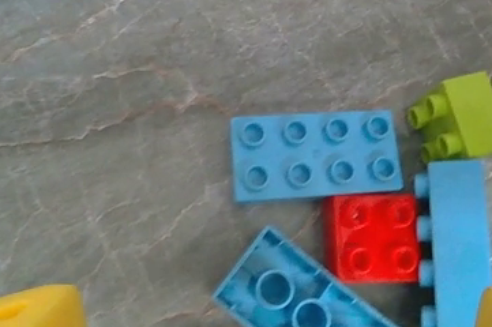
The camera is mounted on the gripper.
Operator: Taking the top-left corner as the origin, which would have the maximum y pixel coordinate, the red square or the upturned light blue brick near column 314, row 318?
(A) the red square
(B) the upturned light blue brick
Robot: B
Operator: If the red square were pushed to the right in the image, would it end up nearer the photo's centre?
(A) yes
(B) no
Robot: B
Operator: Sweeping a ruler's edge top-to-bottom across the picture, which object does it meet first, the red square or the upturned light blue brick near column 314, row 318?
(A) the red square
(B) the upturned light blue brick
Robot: A
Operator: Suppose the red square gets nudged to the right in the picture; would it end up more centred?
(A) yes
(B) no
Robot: B
